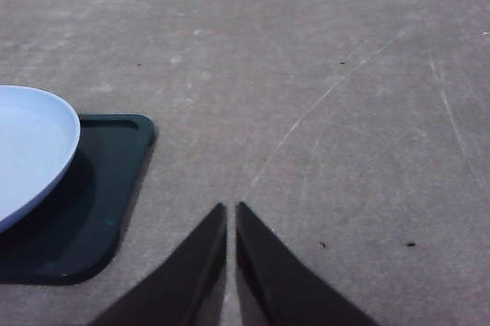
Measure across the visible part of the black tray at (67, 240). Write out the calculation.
True span ~ 15.4 cm
Opposite edges: (2, 282), (154, 128)
Apparent span = sqrt((154 - 2)**2 + (282 - 128)**2) = 216 px
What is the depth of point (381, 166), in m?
0.32
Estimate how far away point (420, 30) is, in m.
0.54
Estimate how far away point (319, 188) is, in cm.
29.9
